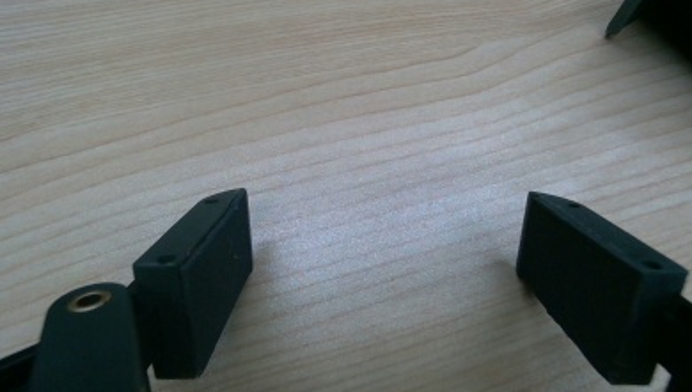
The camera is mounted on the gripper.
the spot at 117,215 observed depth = 11 cm
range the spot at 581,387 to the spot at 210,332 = 9 cm
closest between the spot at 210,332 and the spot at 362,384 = the spot at 210,332
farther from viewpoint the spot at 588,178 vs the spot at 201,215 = the spot at 588,178
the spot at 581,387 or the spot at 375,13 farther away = the spot at 375,13
